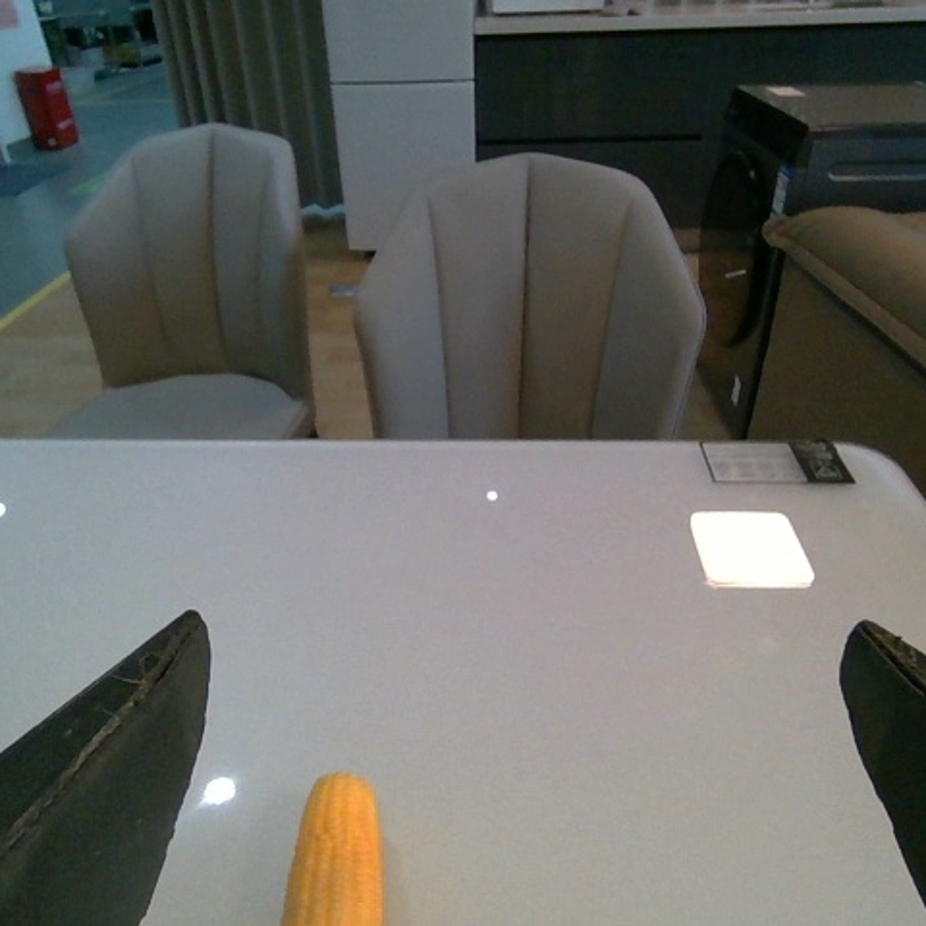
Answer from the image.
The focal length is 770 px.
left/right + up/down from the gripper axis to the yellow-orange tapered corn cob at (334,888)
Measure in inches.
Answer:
It's 2.6 in to the left and 10.8 in down in the gripper's frame.
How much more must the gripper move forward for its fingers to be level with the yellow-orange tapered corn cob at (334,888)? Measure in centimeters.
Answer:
13.3 cm from the fingertips.
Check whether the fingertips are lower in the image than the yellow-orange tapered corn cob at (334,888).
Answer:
No.
